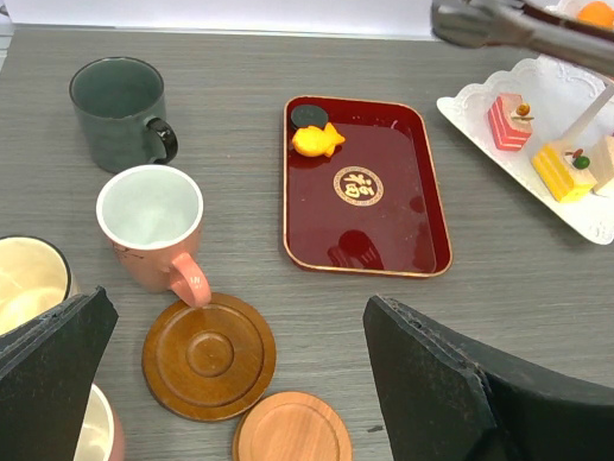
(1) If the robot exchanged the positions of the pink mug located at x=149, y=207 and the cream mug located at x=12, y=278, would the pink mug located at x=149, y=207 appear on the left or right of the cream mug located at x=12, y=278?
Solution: left
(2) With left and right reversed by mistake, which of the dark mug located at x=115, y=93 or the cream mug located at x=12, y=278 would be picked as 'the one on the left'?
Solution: the dark mug
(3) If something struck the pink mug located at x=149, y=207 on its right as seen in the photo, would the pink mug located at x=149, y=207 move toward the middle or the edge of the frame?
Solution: the edge
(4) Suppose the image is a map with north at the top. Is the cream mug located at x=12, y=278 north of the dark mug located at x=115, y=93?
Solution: no
